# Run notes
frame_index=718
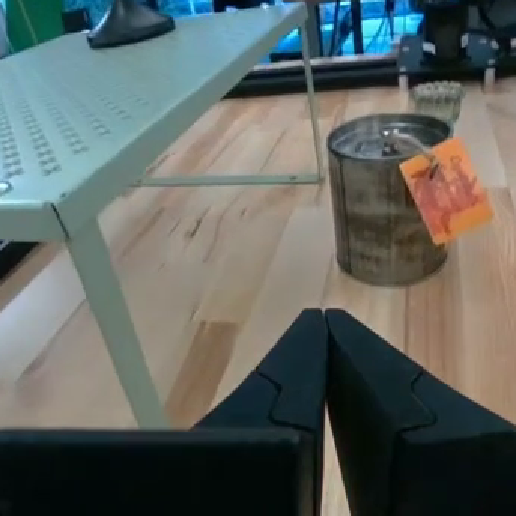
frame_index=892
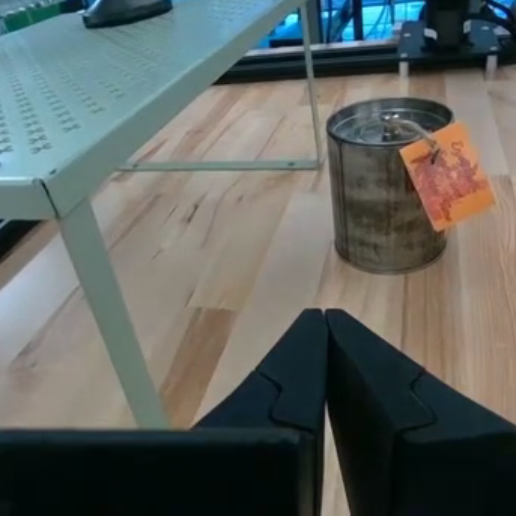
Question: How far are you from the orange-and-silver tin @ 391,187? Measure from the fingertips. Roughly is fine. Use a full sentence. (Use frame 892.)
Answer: The gap from the gripper tips to the orange-and-silver tin @ 391,187 is around 184 millimeters.

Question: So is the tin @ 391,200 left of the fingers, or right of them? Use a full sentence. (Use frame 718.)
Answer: To center on the tin @ 391,200, the arm must translate right.

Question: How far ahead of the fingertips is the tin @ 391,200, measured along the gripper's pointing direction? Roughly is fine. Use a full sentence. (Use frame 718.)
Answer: The forward offset of the tin @ 391,200 from the gripper's fingertips along the gripper's axis is 178 millimeters.

